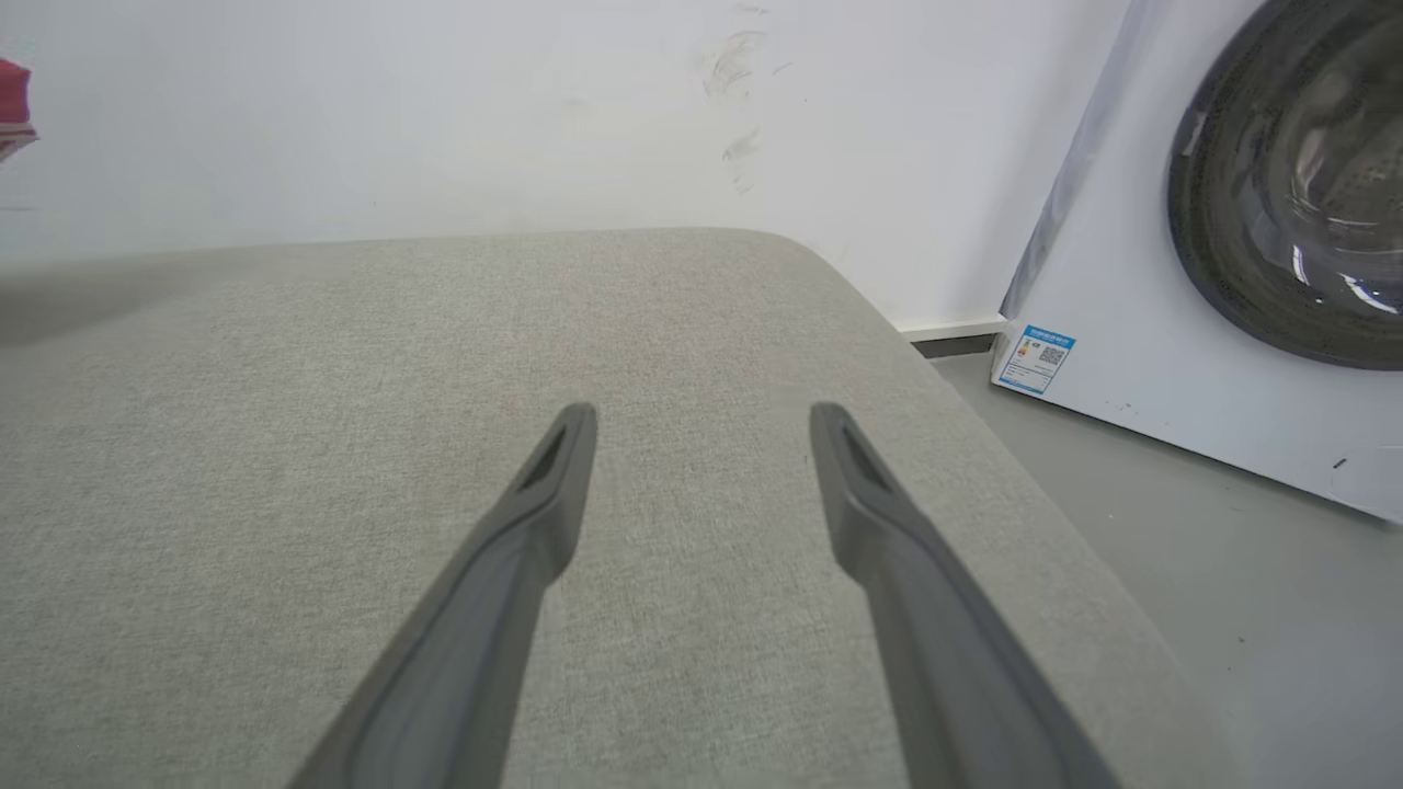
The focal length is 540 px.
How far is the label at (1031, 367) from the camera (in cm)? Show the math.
True size ≈ 10.2 cm
Opposite edges: (1020, 389), (1051, 332)
Apparent size = √((1051 - 1020)² + (389 - 332)²) = 65 px
Distance from the camera = focal length × true size / apparent size = 540 × 10.2 / 65 = 84.7 cm
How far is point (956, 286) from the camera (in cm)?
90.6
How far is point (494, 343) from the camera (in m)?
0.312
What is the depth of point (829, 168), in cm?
72.1
